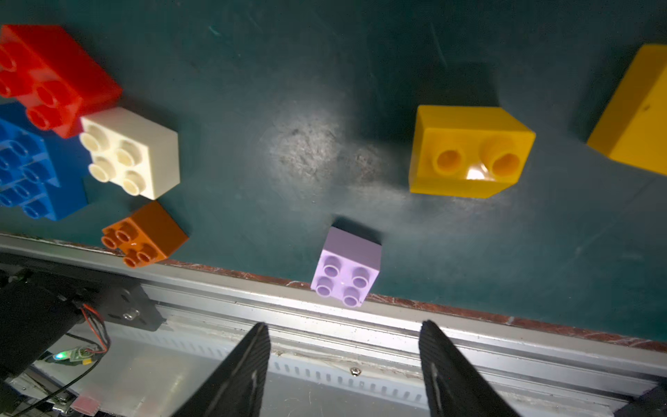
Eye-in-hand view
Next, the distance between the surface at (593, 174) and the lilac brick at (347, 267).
0.114 metres

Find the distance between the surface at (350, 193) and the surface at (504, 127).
0.071 metres

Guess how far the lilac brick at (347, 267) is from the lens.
0.124 metres

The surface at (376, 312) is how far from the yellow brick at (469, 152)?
0.133 metres

